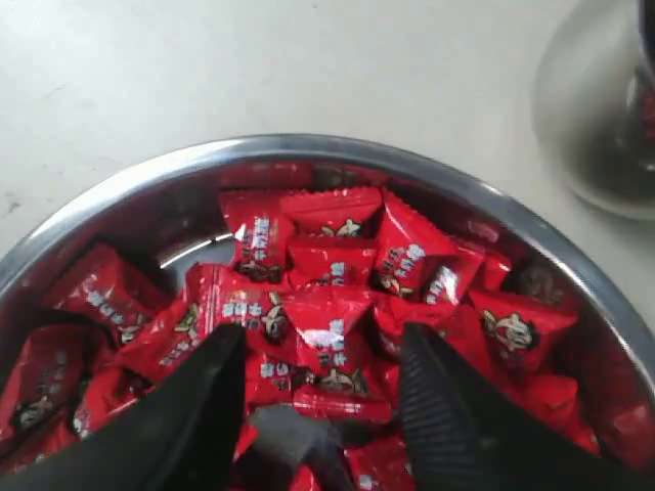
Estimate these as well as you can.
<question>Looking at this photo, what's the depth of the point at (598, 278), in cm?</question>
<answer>13.8</answer>
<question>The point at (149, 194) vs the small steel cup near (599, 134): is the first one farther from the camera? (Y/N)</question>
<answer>Y</answer>
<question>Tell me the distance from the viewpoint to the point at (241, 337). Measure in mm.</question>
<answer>108</answer>
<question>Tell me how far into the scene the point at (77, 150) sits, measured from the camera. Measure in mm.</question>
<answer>194</answer>
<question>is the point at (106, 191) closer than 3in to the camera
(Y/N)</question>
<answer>N</answer>
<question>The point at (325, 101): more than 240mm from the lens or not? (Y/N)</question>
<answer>N</answer>
